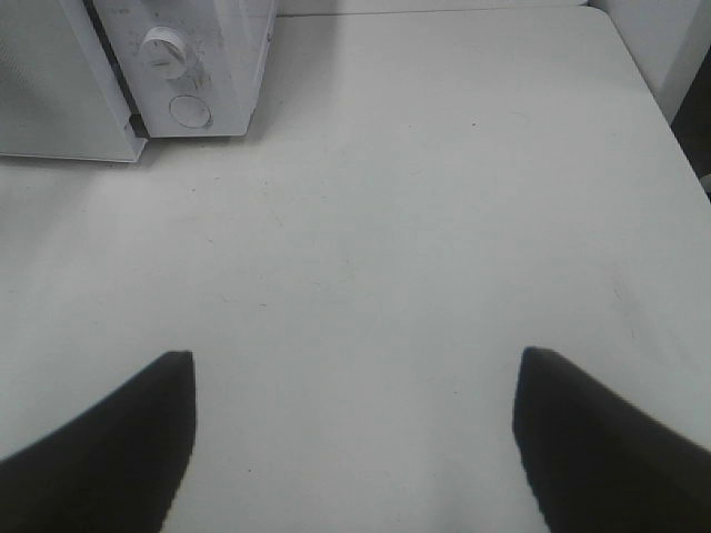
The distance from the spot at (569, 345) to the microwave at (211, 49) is 356 millimeters.
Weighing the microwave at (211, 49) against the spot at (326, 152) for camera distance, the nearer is the microwave at (211, 49).
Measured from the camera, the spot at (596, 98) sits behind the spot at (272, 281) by 131 millimeters.
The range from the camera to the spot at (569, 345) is 391 millimeters.
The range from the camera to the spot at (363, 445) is 354 millimeters.
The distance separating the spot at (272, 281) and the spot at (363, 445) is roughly 147 millimeters.
